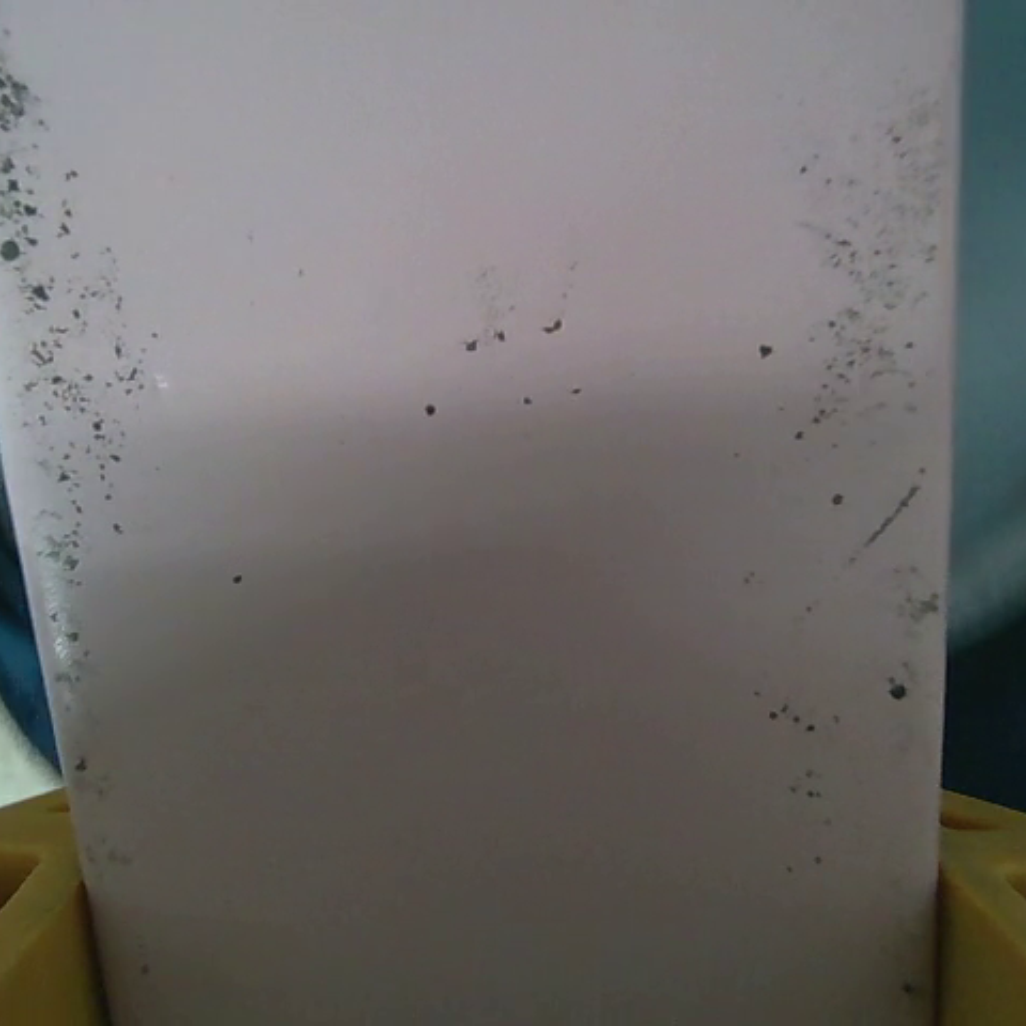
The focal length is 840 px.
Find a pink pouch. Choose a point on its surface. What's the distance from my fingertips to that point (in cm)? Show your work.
Where the fingertips would meet: at (533, 811), depth ≈ 9.4 cm
Pink pouch: at (469, 428), depth ≈ 5.9 cm
Forward = object depth − fingertip depth = 5.9 − 9.4 = -3.5 cm
Right of the fingertips ≈ -0.5 cm
Down from the fingertips ≈ -3.9 cm
Straight-line distance = √(forward² + right² + down²) = √((-3.5)² + (-0.5)² + (-3.9)²) = 5.3 cm
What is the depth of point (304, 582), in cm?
6.0
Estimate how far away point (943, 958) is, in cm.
5.8
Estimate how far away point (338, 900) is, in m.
0.063
